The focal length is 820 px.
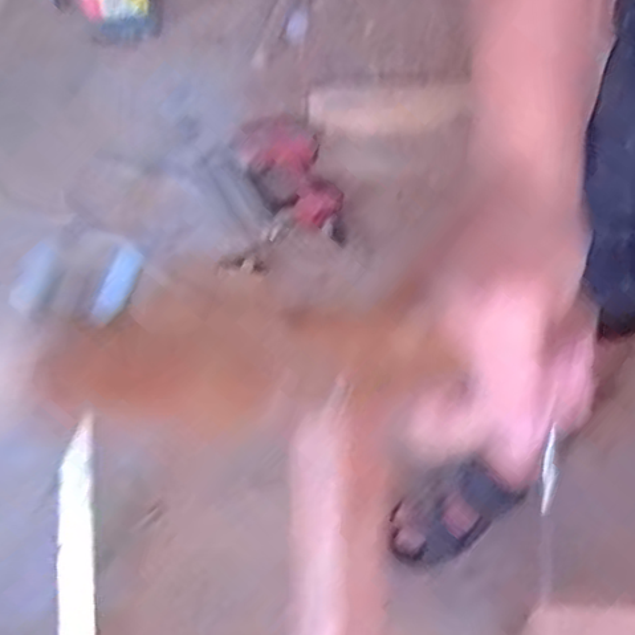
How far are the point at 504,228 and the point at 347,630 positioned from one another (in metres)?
0.15

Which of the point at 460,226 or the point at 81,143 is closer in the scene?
the point at 460,226

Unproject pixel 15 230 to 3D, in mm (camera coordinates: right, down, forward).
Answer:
(-495, -147, 1480)

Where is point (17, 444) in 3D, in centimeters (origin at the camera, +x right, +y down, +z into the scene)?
(-39.1, 17.1, 117.5)

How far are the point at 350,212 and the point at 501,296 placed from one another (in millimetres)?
1280

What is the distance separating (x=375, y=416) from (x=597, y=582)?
101.1 centimetres

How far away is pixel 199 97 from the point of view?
68.26 inches

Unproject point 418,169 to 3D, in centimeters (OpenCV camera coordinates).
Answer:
(20.7, -29.5, 161.8)

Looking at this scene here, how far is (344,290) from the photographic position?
1.42 meters

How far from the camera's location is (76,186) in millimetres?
1545

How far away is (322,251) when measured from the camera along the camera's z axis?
1468mm

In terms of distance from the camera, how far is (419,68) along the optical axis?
1.84 m

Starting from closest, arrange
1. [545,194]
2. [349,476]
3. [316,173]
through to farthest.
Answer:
[349,476] < [545,194] < [316,173]

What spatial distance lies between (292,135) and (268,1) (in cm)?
53.8

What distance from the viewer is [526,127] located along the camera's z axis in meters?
0.31

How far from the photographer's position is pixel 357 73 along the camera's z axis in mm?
1849

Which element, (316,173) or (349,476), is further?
(316,173)

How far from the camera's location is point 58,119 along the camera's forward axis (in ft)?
5.61

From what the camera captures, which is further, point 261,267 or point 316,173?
point 316,173

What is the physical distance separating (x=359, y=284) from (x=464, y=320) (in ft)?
3.79

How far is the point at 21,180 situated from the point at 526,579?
1.11 m

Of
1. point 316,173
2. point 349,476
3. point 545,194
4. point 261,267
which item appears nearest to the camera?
point 349,476

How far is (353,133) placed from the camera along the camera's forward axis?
5.596 feet
